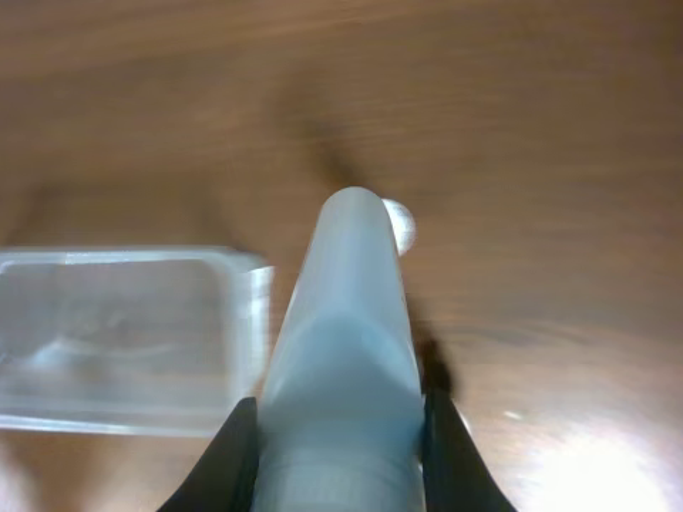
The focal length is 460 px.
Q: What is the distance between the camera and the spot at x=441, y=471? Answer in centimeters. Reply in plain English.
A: It's roughly 6.5 cm from the lens.
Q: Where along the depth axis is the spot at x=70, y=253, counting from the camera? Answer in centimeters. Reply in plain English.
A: Approximately 43.0 cm.
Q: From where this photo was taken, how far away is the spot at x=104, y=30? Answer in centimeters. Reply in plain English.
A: It's 41.2 cm away.
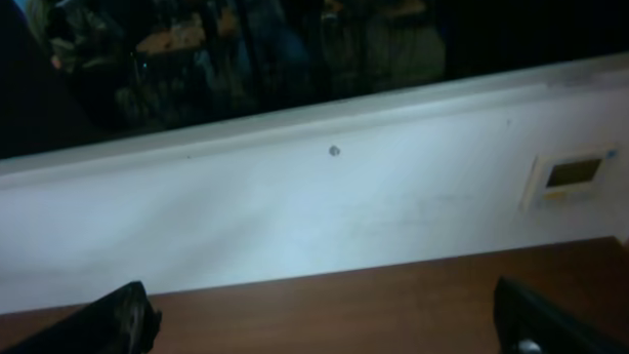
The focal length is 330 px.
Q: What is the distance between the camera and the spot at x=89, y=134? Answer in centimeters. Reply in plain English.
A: It's roughly 58.9 cm from the lens.
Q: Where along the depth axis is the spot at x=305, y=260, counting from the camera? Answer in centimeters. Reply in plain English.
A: Approximately 73.2 cm.
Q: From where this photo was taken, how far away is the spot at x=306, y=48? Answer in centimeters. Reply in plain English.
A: It's 52.5 cm away.
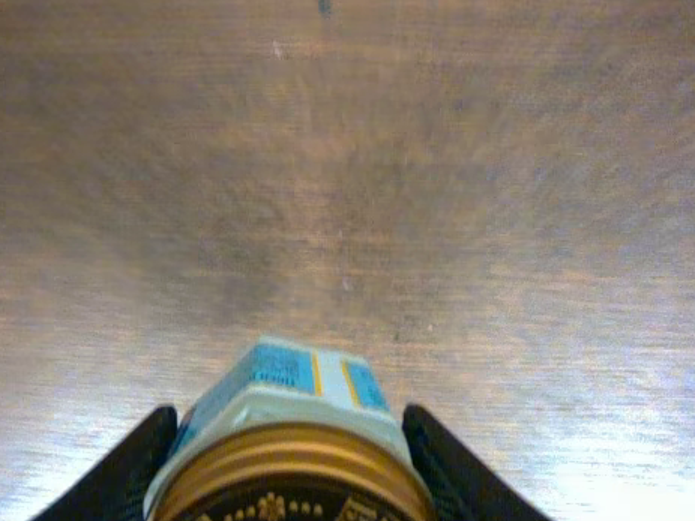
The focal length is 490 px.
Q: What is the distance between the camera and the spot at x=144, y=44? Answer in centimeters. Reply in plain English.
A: It's roughly 13.0 cm from the lens.
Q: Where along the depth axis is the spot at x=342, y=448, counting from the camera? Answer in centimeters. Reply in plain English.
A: Approximately 6.5 cm.
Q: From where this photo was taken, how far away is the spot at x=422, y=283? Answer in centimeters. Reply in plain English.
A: It's 13.8 cm away.
